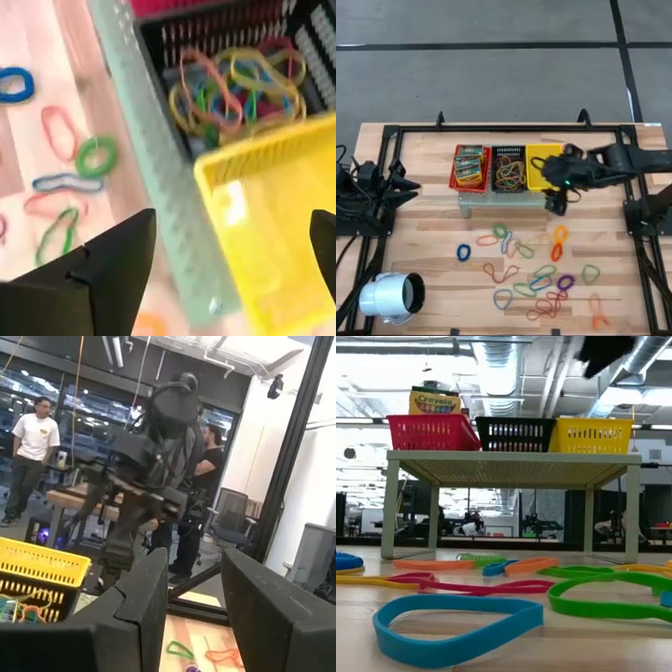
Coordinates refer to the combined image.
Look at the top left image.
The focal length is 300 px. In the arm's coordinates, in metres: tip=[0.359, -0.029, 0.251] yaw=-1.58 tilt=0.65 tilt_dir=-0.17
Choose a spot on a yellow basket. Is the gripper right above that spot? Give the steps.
Yellow basket: pixel (289, 205)
Where the gripper would land: (200, 241)
Error right in the picture: about 0.073 m
Error up in the picture: about 0.028 m
Picture right, in the arm's axes = (cos(yaw), sin(yaw)) = (cos(-1.58), sin(-1.58)) = (-0.009, -1.000)
Picture up, in the arm's axes = (-sin(yaw), cos(yaw)) = (1.000, -0.009)
Move = error right * picture right + error up * picture up = 0.073 * (-0.009, -1.000) + 0.028 * (1.000, -0.009) = (0.027, -0.073) m
New position = tip + move = (0.359, -0.029) + (0.027, -0.073) = (0.386, -0.102) m
Distance to move = sqrt(0.027^2 + (-0.073)^2) = 0.078 m
Lined up (within 0.02 m)? 0.078 >= 0.02, so no
